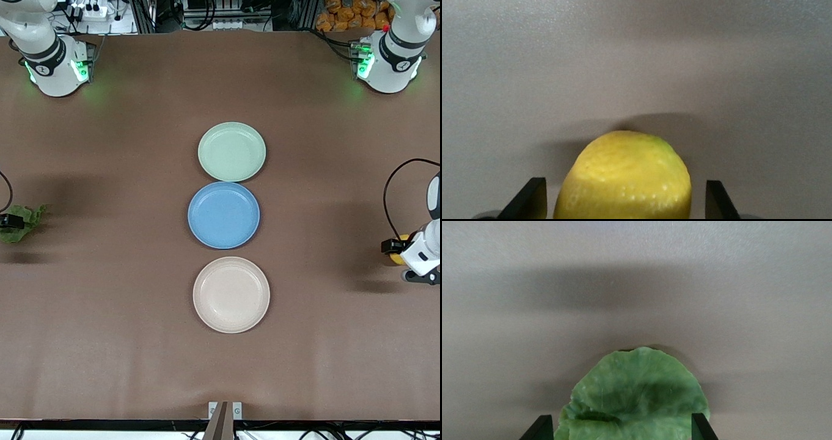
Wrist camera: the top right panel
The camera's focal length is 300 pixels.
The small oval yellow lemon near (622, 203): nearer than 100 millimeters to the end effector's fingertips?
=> Yes
